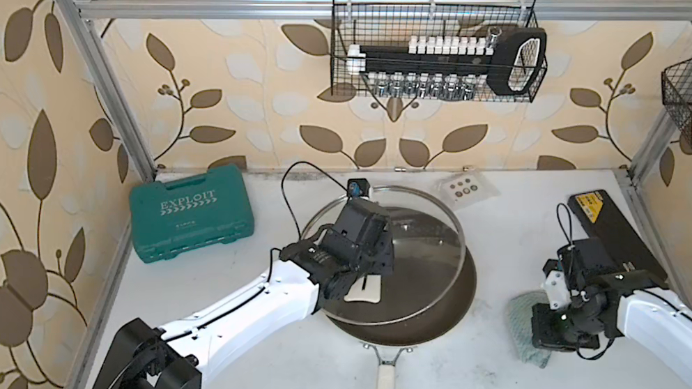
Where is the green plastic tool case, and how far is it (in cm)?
(177, 214), 108.5 cm
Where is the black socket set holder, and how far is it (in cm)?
(513, 60), 85.3 cm
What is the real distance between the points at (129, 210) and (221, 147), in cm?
25.1
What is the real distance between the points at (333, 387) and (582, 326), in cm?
42.6
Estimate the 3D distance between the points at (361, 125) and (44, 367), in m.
0.77
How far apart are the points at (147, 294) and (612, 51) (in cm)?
105.4
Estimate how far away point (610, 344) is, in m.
0.74
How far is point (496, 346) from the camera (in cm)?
94.6
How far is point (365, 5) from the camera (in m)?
0.92
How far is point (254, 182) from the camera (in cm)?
122.8
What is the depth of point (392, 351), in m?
0.86
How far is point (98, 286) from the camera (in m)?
1.08
